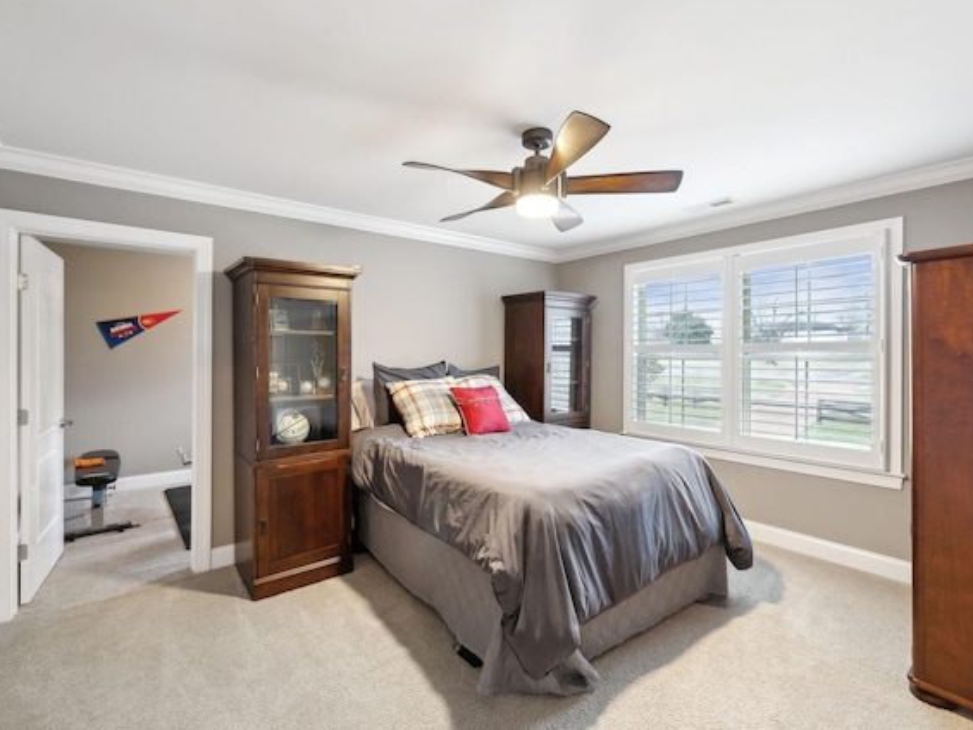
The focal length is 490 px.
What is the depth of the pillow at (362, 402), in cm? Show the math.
Opposite edges: (359, 379), (362, 430)
True size ~ 37.0 cm
Size in the image = sqrt((362 - 359)**2 + (430 - 379)**2) = 51 px
Distance from the camera = focal length * true size / size in the image = 490 * 37.0 / 51 = 355.5 cm
